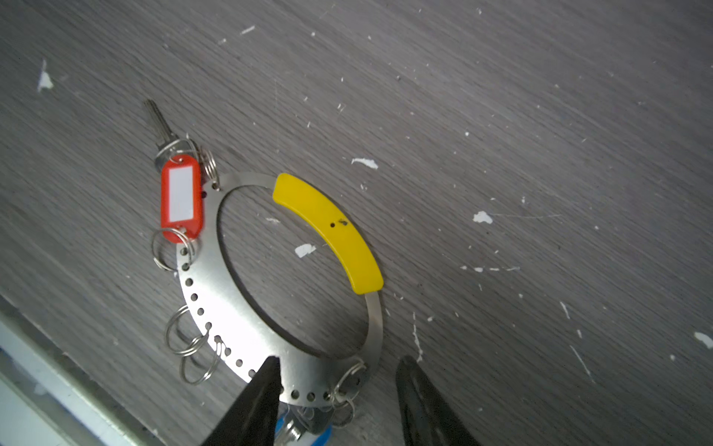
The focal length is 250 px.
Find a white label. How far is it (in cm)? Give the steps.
Pixel: (181, 174)
Edges: (181, 167), (181, 220)
Span in pixels = 220 - 167 = 53 px
Real span ≈ 2.9 cm
Distance from the camera = focal length × real span / span in pixels = 250 × 2.9 / 53 = 13.7 cm
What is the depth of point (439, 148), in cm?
15.3
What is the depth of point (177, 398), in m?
0.130
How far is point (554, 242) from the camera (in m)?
0.146
